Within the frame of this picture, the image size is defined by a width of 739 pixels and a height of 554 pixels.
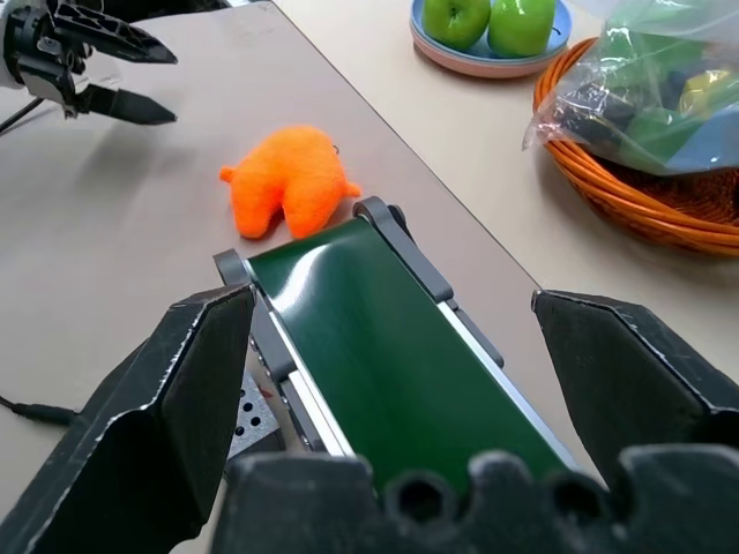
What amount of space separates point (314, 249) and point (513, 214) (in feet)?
0.64

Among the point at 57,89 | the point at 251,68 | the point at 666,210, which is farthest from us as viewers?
the point at 251,68

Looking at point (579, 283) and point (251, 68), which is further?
point (251, 68)

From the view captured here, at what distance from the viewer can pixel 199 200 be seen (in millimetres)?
377

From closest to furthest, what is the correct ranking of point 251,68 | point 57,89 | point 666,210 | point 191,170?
point 666,210, point 57,89, point 191,170, point 251,68

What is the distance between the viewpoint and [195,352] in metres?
0.07

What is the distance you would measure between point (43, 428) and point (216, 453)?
0.837 ft

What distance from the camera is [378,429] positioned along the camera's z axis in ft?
0.66

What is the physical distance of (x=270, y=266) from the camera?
0.852 ft

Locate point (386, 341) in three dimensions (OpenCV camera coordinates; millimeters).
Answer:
(12, 33, 230)

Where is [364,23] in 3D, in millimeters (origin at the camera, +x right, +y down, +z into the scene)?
(1, -323, 578)

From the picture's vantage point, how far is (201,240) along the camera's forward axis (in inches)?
13.79

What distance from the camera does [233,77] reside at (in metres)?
0.49

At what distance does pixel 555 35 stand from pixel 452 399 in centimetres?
46.2

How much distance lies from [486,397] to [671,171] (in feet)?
0.80

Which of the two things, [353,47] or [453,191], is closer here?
[453,191]

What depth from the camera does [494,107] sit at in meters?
0.47

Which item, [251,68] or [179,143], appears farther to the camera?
[251,68]

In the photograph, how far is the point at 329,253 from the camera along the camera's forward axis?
0.873 ft

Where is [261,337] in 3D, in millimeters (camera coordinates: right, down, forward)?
(-50, 30, 226)

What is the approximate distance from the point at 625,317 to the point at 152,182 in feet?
1.30

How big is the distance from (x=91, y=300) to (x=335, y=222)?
18.3 cm

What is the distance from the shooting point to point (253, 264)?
261 mm
